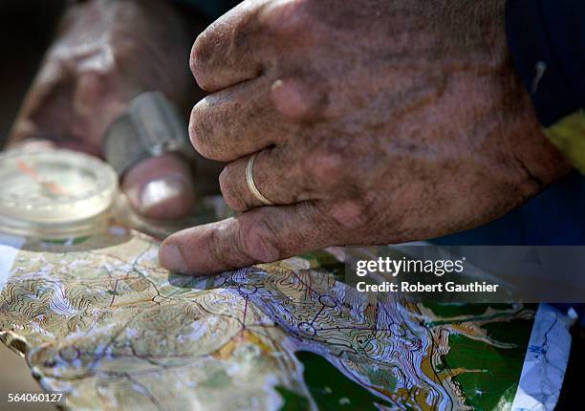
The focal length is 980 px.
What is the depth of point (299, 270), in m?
0.40
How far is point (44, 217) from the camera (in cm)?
43.4
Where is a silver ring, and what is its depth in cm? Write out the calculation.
Location: (252, 183)
Endpoints: (248, 161), (264, 205)
Size in pixels = sqrt((264 - 248)^2 + (205 - 161)^2) = 47 px
Physical size: about 1.8 cm
Depth = focal length * physical size / size in pixels = 980 * 1.8 / 47 = 37.5 cm
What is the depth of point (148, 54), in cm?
55.2
